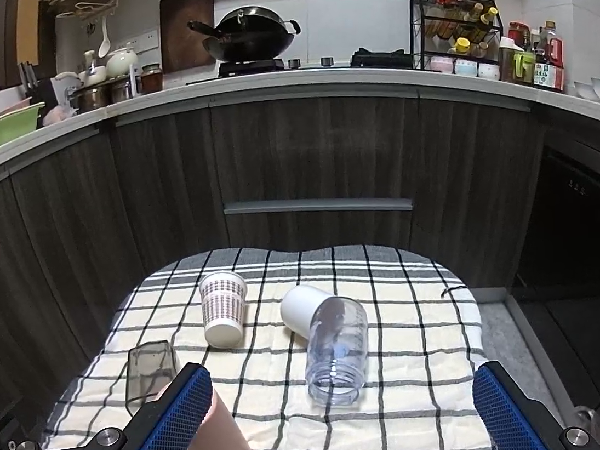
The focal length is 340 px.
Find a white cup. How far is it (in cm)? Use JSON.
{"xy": [302, 302], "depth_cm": 43.0}
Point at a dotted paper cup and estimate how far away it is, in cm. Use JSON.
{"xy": [222, 289], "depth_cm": 45.1}
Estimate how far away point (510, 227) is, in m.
1.05
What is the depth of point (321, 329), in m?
0.38
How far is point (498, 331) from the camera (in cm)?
111.6
